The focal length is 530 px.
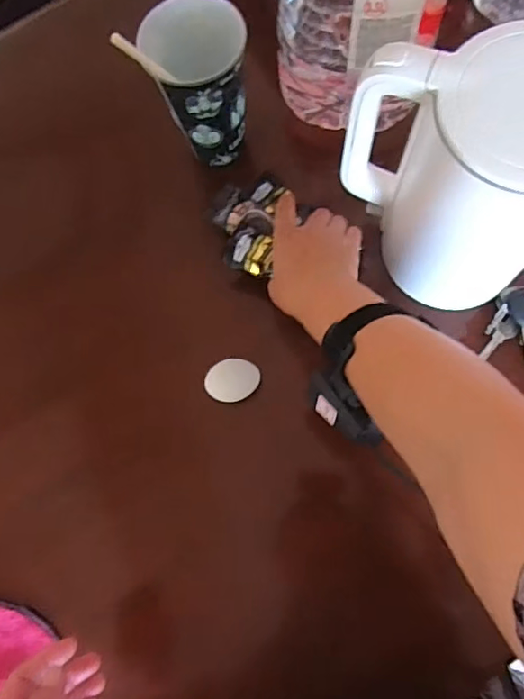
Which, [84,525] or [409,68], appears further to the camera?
[84,525]

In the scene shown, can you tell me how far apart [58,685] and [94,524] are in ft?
0.589

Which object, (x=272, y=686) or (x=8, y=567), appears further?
(x=272, y=686)

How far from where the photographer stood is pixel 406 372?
32.6 centimetres

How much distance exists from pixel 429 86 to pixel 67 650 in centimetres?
48.2

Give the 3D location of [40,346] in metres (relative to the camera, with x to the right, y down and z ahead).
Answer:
(-0.252, -0.004, 0.609)

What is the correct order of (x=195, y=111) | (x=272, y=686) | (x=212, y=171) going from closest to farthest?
(x=195, y=111)
(x=212, y=171)
(x=272, y=686)

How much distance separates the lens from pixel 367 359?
35.7 cm

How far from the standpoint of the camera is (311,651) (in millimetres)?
733

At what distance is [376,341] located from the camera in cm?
35.4

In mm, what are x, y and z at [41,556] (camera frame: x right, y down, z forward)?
(-210, 197, 512)

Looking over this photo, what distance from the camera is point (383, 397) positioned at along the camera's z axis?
343 mm

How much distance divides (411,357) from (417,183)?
0.174 m

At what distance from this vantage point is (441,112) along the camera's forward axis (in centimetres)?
35.0

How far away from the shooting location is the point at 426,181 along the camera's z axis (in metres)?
0.408

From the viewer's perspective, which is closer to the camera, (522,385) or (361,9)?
(361,9)

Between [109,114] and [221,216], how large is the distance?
222 millimetres

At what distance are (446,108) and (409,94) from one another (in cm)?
3.2

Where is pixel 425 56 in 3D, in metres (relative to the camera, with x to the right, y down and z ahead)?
(0.110, -0.197, 0.358)

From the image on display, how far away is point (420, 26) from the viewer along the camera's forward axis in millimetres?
458

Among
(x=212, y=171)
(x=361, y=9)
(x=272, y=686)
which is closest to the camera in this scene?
(x=361, y=9)

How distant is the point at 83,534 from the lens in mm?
528

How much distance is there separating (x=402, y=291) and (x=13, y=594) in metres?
0.478
